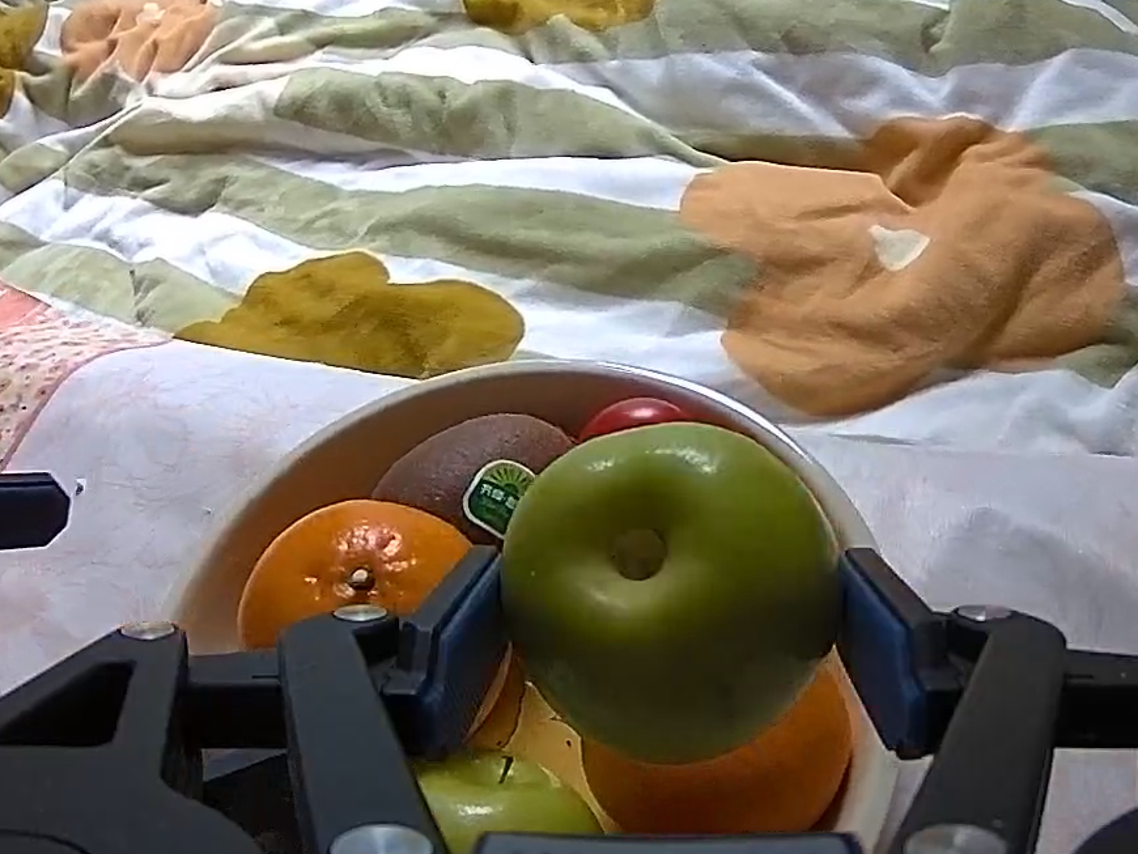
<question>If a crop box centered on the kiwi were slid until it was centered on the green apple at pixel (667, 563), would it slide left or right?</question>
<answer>Right.</answer>
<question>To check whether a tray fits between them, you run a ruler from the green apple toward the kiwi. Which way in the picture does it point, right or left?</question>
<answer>Left.</answer>
